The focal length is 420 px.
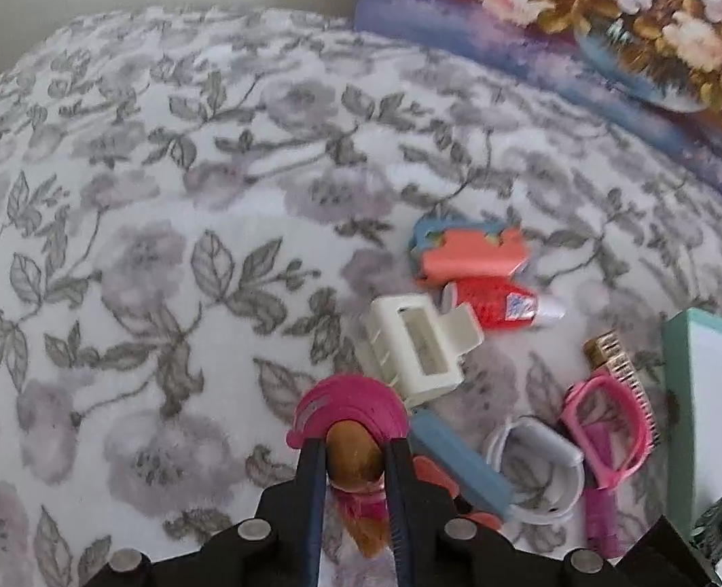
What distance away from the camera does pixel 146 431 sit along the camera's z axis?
0.616 feet

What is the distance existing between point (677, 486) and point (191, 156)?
40.5 centimetres

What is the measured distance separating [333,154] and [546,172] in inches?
6.82

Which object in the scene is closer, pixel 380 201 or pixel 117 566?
pixel 117 566

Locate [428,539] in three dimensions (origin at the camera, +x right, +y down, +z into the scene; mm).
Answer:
(14, 48, 71)

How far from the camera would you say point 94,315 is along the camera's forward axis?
8.51 inches

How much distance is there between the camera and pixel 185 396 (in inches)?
7.86

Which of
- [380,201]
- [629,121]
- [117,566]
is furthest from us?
[629,121]

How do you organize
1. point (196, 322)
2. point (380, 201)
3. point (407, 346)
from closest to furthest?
1. point (407, 346)
2. point (196, 322)
3. point (380, 201)

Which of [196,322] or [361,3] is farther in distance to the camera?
[361,3]

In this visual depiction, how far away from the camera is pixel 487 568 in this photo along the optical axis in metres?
0.060

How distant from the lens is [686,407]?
0.647 ft

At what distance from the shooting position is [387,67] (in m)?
0.366

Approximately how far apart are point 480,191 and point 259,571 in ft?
0.919

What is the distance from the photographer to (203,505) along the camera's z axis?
173 millimetres

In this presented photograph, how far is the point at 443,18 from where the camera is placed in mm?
368

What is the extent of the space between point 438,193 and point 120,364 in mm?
232

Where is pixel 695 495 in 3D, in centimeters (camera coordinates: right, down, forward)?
(19.7, 10.9, 16.3)

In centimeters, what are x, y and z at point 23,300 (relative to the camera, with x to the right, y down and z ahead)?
(-22.8, -0.3, 21.6)

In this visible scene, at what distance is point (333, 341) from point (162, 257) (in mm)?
120

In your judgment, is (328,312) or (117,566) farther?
(328,312)

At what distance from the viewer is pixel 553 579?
57 mm

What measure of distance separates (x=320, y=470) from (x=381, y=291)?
15.2cm
